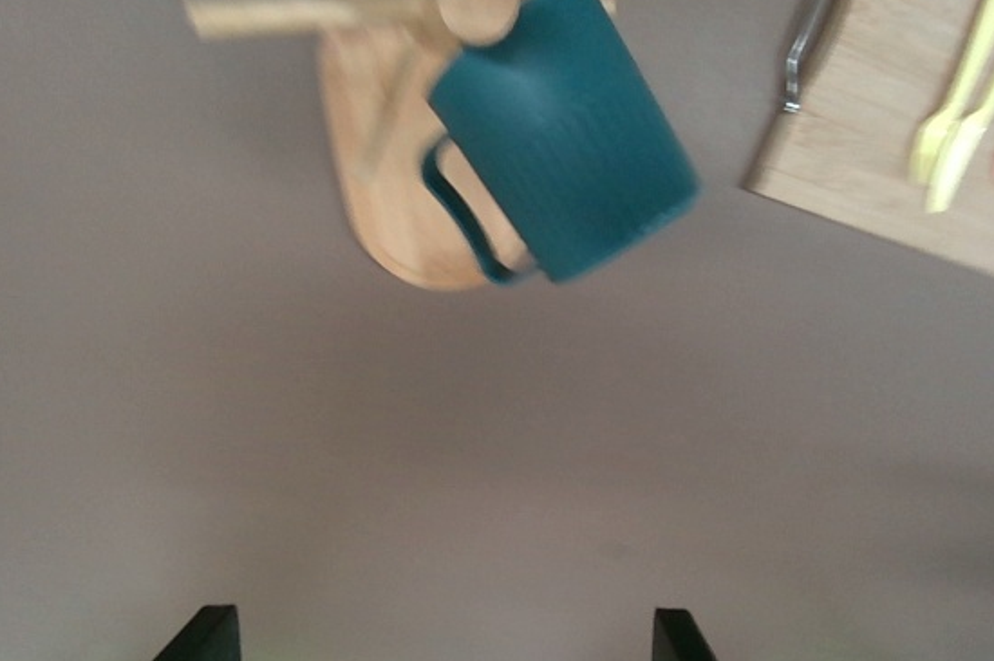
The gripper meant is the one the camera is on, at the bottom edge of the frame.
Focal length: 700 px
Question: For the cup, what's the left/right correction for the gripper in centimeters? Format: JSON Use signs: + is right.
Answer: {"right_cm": 3.3}

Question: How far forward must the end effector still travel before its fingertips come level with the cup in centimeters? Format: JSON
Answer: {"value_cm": 11.3}

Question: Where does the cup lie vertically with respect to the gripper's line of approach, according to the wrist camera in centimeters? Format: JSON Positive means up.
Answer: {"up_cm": 15.6}

